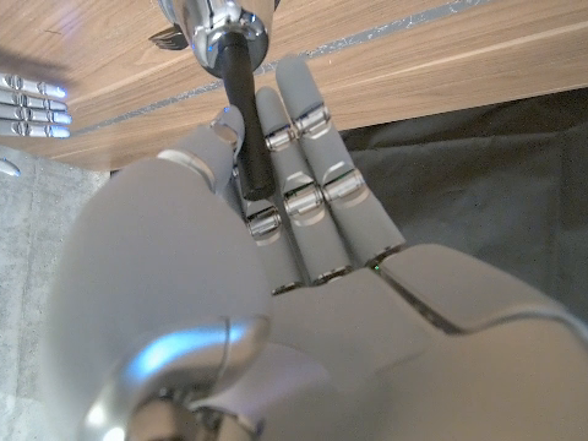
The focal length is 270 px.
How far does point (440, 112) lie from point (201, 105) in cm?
46.2

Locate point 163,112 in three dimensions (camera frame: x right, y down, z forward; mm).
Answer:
(-270, -205, 530)

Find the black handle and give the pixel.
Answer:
(250, 123)

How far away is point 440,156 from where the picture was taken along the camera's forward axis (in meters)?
0.583

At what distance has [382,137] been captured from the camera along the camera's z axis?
0.625m

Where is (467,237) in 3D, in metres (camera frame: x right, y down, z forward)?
(0.302, 0.028, 0.545)

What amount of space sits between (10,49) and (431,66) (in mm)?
620

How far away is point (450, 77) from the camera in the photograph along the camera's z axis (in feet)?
1.568

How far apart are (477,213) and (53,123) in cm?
74.9

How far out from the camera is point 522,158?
534mm

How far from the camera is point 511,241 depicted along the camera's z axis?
0.524 m

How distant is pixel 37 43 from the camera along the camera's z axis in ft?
1.100

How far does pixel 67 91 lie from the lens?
0.443 m

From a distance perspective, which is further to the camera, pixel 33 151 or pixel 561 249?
pixel 33 151

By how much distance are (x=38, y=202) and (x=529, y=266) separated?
1.213 m

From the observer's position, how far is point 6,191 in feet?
2.206

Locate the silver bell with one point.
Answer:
[214, 15]

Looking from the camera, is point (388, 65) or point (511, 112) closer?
point (388, 65)

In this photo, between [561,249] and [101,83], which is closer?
[101,83]
